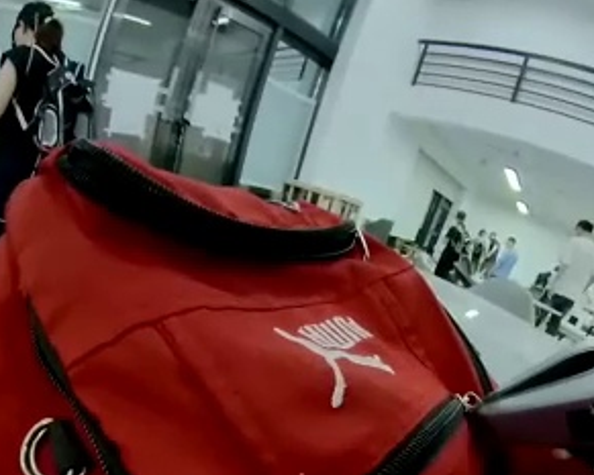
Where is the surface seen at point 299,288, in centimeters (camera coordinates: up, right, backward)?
(-3.0, 0.1, -18.3)

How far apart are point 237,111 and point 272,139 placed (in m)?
0.600

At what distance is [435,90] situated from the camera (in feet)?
14.110

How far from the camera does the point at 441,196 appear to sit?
6459 mm

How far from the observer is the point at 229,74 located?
3.276m

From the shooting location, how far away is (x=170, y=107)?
2972 mm

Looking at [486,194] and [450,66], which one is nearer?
[450,66]

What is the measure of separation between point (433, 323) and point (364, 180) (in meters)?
4.724

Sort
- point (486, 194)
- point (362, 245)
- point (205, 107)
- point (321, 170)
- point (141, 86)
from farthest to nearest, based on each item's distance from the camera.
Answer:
point (486, 194)
point (321, 170)
point (205, 107)
point (141, 86)
point (362, 245)

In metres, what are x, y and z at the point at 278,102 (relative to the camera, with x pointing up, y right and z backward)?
(1.626, -0.234, -3.836)

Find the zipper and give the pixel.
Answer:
(419,443)

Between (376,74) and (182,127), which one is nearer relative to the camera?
(182,127)

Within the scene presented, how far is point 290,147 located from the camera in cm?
417.8

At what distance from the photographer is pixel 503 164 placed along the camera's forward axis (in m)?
4.562

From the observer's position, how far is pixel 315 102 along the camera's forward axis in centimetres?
418.1

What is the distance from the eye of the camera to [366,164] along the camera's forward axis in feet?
15.217

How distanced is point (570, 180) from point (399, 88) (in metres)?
2.788

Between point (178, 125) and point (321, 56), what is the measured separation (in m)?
2.042
